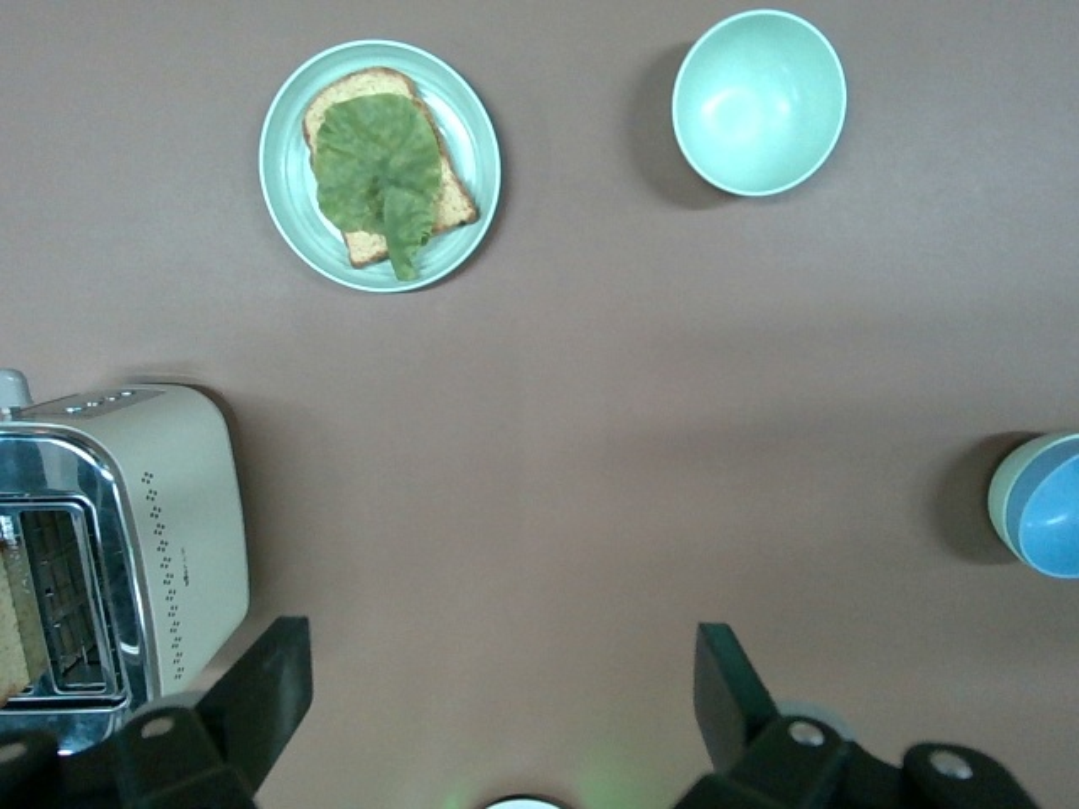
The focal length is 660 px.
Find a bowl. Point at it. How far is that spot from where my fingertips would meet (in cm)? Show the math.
Where the fingertips would meet: pixel (503, 658), depth ≈ 16.4 cm
Bowl: pixel (759, 108), depth ≈ 54.5 cm
Forward = object depth - fingertip depth = 54.5 - 16.4 = 38.1 cm
Right of the fingertips ≈ 19.1 cm
Down from the fingertips ≈ -31.7 cm
Straight-line distance = sqrt(forward^2 + right^2 + down^2) = sqrt(38.1^2 + 19.1^2 + (-31.7)^2) = 53.1 cm
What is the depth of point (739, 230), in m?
0.574
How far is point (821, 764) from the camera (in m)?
0.097
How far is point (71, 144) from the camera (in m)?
0.554
